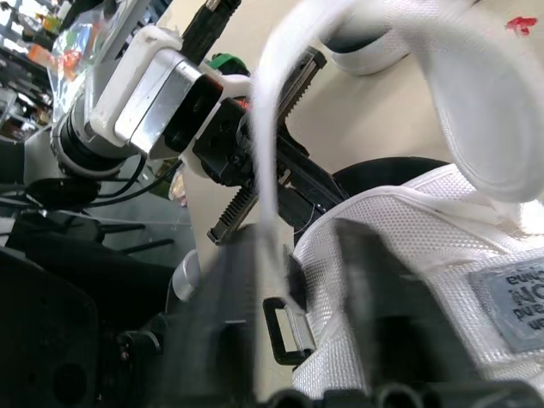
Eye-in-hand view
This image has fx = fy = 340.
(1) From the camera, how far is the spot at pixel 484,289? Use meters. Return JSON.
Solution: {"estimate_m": 0.083}
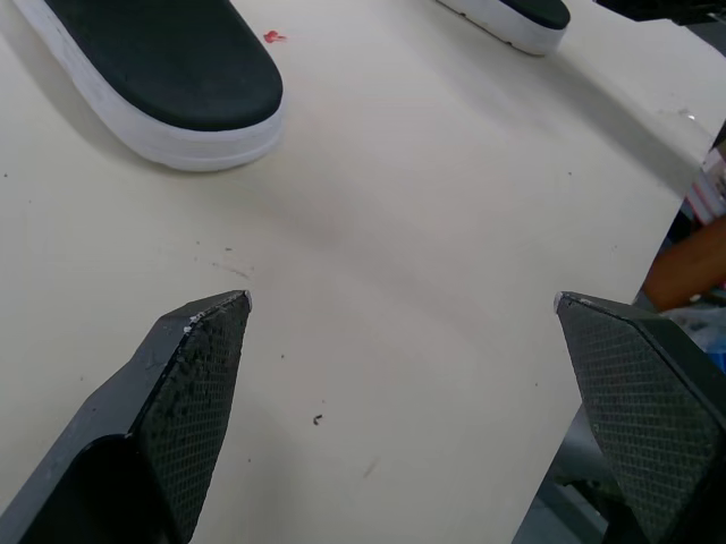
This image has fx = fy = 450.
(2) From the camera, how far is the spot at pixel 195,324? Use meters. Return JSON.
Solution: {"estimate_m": 0.074}
